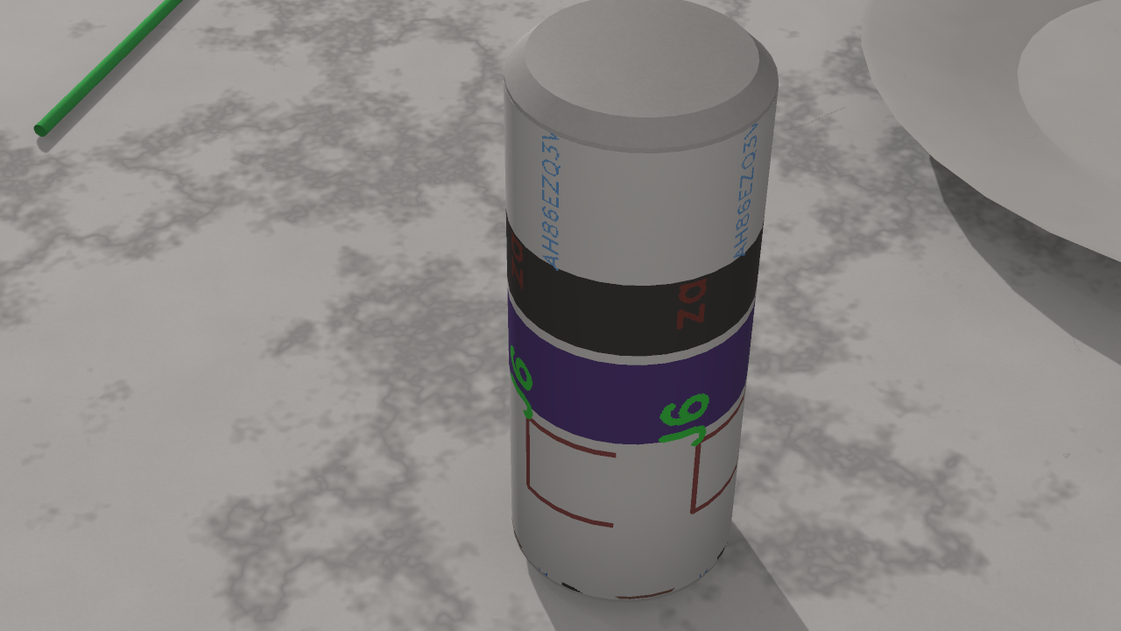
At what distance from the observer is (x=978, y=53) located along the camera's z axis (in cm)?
55.4

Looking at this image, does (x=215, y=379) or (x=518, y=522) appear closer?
(x=518, y=522)

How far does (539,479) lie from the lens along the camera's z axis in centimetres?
36.1

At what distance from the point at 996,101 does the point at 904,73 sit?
1.28 inches

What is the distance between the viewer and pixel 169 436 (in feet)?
1.38

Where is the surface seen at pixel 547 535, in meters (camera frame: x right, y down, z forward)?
(-0.003, 0.050, 0.370)

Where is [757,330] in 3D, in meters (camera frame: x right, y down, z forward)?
(0.055, 0.004, 0.455)

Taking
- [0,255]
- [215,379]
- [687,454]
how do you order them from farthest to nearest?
[0,255] → [215,379] → [687,454]

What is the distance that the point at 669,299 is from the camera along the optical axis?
0.32 meters

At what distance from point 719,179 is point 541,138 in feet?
0.11

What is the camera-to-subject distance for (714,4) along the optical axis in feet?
1.95

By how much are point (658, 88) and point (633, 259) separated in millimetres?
33

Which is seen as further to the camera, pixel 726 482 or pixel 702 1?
pixel 702 1

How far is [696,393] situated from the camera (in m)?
0.34

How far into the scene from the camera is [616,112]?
0.968ft

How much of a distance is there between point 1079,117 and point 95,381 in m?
0.32

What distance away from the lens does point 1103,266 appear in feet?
1.57
